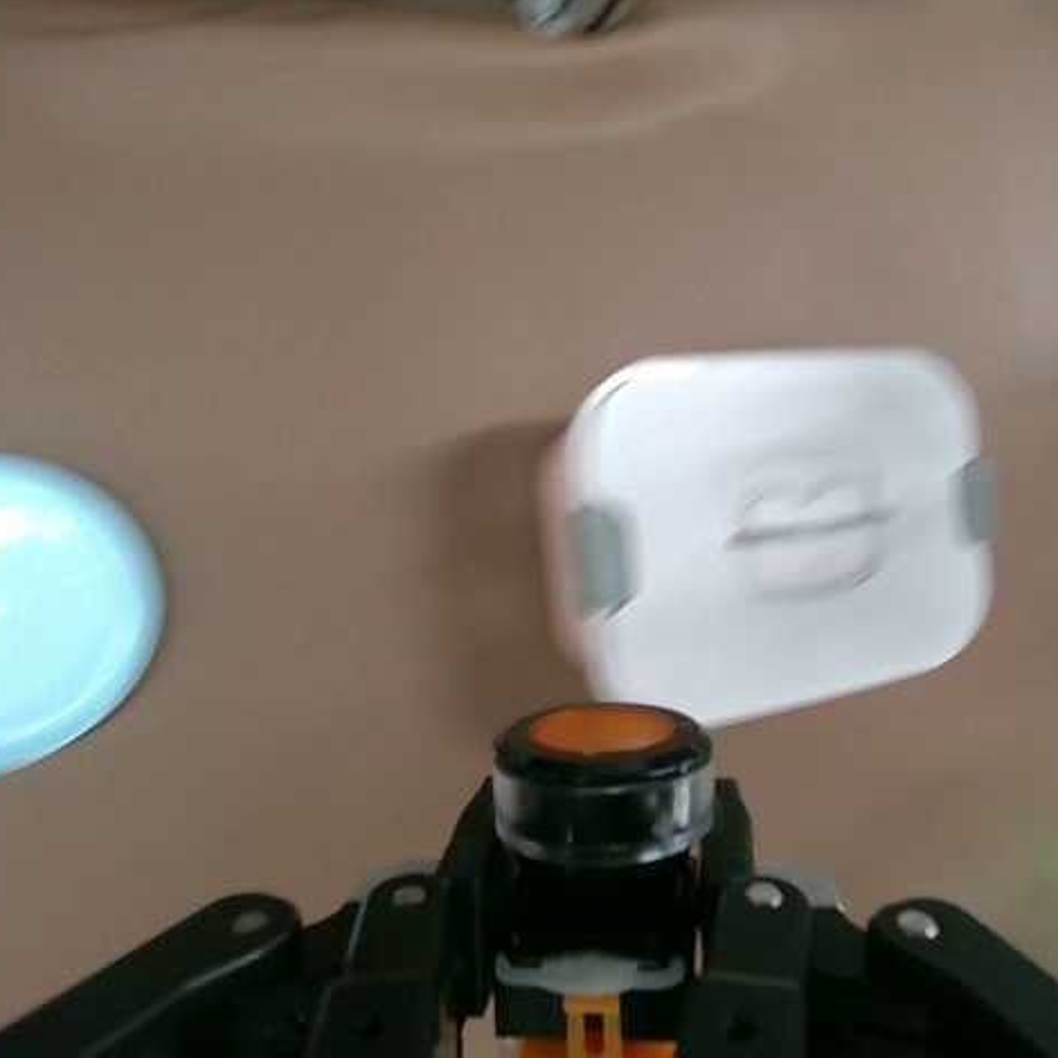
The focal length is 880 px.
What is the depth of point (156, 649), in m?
0.566
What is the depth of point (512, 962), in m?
0.125
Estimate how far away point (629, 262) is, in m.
0.713
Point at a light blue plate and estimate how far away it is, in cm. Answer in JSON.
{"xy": [48, 575], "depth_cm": 53.7}
